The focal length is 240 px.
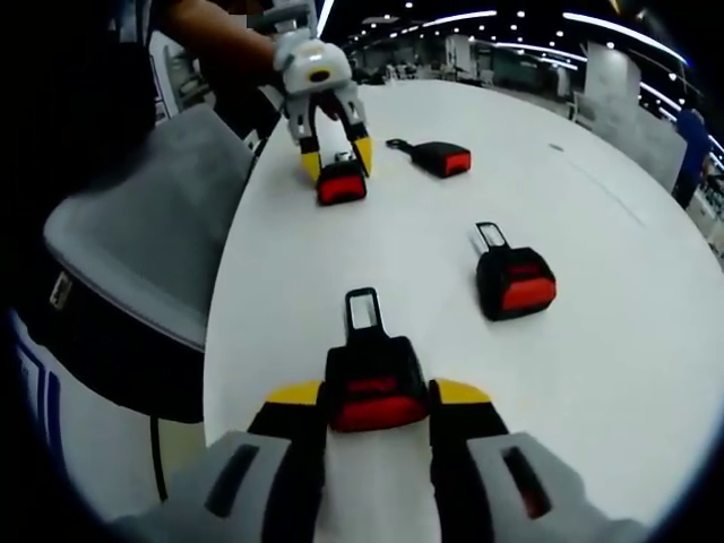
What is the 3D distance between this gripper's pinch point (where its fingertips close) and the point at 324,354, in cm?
4.0

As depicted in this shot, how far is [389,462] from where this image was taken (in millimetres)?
99

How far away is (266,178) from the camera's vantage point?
1.065 ft

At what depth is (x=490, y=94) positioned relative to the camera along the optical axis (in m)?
0.807

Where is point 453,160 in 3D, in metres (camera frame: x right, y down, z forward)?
(0.094, -0.133, 0.237)

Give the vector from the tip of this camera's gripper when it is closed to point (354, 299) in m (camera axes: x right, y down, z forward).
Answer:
(-0.015, -0.047, 0.039)

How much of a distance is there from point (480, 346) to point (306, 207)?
21.7cm

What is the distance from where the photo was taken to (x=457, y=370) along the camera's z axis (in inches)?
4.95

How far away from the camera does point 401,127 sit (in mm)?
410

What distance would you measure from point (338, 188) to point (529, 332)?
8.37 inches

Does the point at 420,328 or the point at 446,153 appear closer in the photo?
the point at 420,328

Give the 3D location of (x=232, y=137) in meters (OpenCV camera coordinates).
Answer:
(-0.271, -0.276, 0.354)

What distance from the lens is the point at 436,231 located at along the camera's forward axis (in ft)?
0.655

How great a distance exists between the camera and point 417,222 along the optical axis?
20.9 centimetres

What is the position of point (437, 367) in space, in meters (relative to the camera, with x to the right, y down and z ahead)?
(0.039, 0.053, 0.129)

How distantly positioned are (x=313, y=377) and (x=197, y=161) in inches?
13.51

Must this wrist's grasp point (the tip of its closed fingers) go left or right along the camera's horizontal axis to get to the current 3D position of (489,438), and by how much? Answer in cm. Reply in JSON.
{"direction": "right", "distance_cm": 3.3}

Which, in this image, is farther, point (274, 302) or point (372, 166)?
point (372, 166)

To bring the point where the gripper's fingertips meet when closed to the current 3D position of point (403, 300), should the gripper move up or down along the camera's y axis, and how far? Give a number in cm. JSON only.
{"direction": "up", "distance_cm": 4.6}

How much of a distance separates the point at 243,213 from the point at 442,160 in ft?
0.820

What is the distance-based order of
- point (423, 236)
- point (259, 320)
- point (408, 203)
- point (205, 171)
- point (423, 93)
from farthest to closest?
point (423, 93) > point (205, 171) > point (408, 203) > point (423, 236) > point (259, 320)

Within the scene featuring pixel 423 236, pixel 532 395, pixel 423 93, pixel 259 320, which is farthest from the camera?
pixel 423 93

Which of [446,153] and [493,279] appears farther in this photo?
[446,153]

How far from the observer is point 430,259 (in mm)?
180

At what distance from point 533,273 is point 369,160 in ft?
0.738

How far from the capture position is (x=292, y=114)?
0.231m

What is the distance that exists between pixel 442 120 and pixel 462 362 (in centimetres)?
51.7
